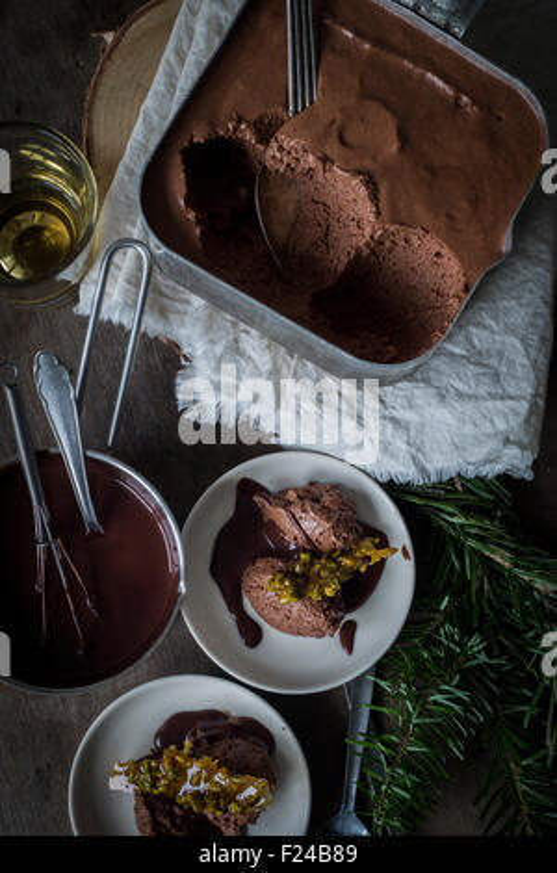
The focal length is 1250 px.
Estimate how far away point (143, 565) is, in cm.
72.6
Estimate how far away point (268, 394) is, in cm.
77.6
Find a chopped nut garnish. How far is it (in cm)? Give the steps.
Position in the image: (195, 782)
Edge pixels: (116, 764), (272, 799)
Apparent span = sqrt((272 - 116)^2 + (799 - 764)^2) = 160 px
Actual span ≈ 9.3 cm
Distance from the camera = focal length * actual span / apparent span = 1250 * 9.3 / 160 = 72.7 cm
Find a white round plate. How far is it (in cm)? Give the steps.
Position in the image: (136, 742)
Edge pixels: (75, 756), (301, 753)
Apparent span = sqrt((301 - 75)^2 + (756 - 753)^2) = 226 px
Actual span ≈ 13.6 cm
Distance from the camera = focal length * actual span / apparent span = 1250 * 13.6 / 226 = 75.2 cm
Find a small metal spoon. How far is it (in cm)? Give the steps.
Position in the image: (65, 428)
Edge pixels: (45, 351), (93, 532)
Apparent span = sqrt((93 - 45)^2 + (532 - 351)^2) = 187 px
Actual span ≈ 10.4 cm
Distance from the camera = focal length * actual span / apparent span = 1250 * 10.4 / 187 = 69.5 cm
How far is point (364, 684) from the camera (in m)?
0.775
